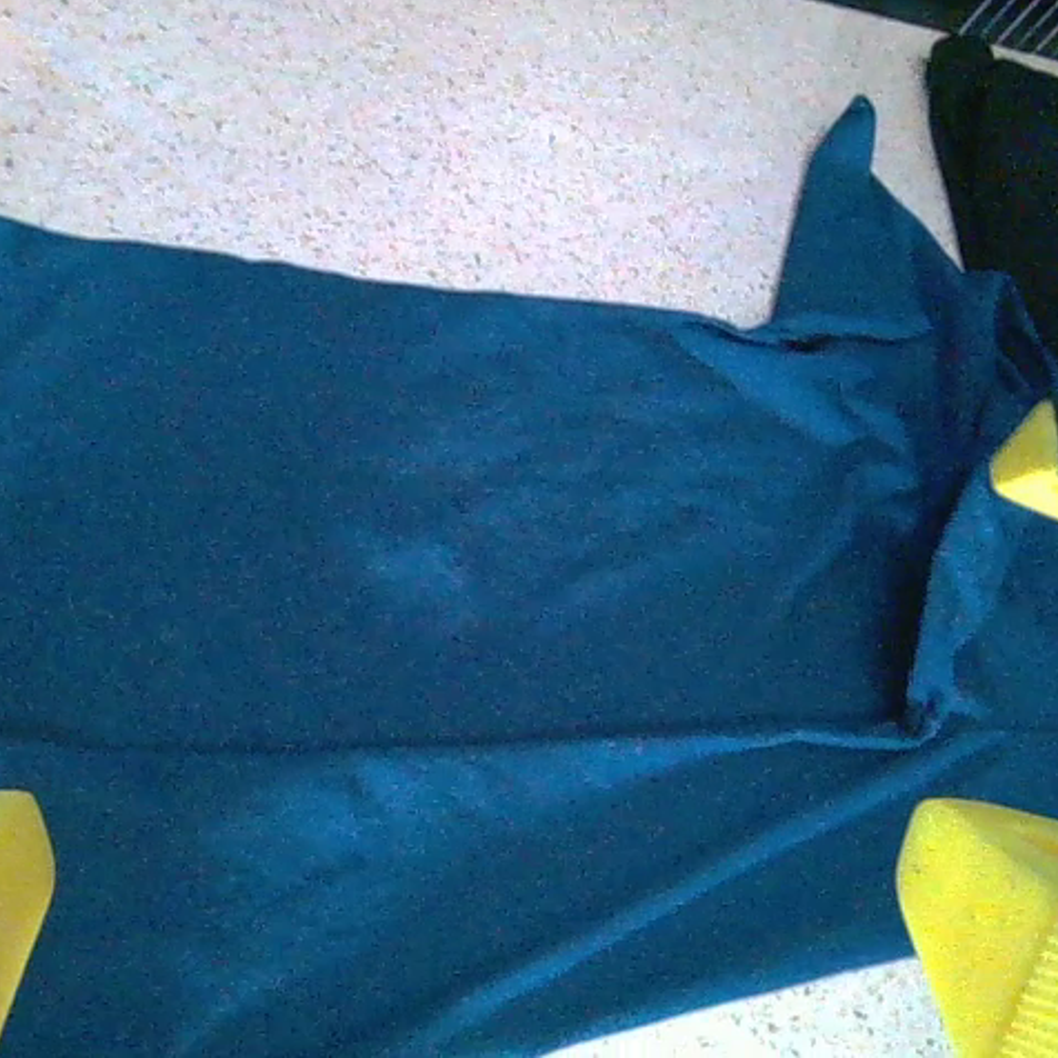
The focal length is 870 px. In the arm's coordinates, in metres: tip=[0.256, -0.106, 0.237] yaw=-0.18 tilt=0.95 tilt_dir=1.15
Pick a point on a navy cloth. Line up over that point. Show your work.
Navy cloth: pixel (416, 570)
Spot straight below the gripper: (263, 895)
Error right in the image ≈ 0.048 m
Error up in the image ≈ 0.122 m
Image right, in the arm's axes = (cos(yaw), sin(yaw)) = (cos(-0.18), sin(-0.18)) = (0.984, -0.179)
Image up, in the arm's axes = (-sin(yaw), cos(yaw)) = (0.179, 0.984)
Move = error right * image right + error up * image up = 0.048 * (0.984, -0.179) + 0.122 * (0.179, 0.984) = (0.069, 0.111) m
Target = tip + move = (0.256, -0.106) + (0.069, 0.111) = (0.325, 0.005) m
Distance to move = sqrt(0.069^2 + 0.111^2) = 0.131 m
Lined up before moving (within 0.02 m)? 0.131 >= 0.02, so no
